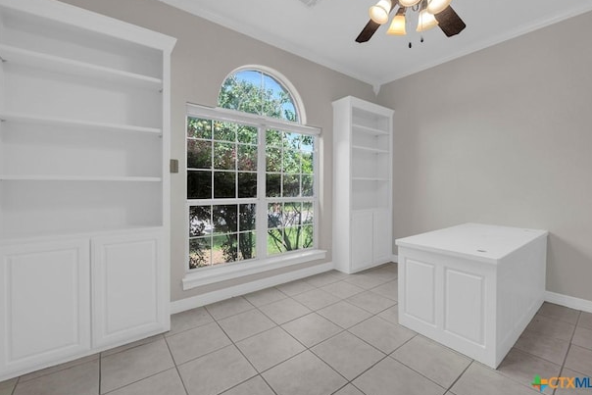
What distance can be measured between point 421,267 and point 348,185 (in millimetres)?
1721

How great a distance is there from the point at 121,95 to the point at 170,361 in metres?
2.13

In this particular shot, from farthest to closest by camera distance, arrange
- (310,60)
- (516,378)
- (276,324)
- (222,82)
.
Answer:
(310,60) → (222,82) → (276,324) → (516,378)

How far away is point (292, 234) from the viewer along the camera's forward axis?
11.9 feet

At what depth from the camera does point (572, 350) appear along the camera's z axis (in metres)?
1.96

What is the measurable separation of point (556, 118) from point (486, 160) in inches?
29.2

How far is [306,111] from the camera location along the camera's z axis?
11.6 feet

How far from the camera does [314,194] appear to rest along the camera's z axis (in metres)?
3.80

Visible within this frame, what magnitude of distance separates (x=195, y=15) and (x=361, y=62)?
2.28 metres

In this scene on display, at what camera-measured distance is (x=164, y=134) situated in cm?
218

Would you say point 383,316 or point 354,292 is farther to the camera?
point 354,292

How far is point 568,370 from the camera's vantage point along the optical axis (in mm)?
1743

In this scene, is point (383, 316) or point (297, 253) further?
point (297, 253)

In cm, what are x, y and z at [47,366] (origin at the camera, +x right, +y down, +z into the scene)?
(-168, 114, 182)

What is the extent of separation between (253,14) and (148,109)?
4.89 feet

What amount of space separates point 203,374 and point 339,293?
1.69 metres

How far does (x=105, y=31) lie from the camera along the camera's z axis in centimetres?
195

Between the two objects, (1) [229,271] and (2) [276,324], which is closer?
(2) [276,324]

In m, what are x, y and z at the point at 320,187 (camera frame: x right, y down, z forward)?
(0.35, -0.14, 3.78)

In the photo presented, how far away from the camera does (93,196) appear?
2136mm

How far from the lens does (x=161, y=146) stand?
231 centimetres

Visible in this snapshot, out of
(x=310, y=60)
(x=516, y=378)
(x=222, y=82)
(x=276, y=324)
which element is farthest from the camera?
(x=310, y=60)

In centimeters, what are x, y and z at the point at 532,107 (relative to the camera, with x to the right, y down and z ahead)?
(266, -101, 288)
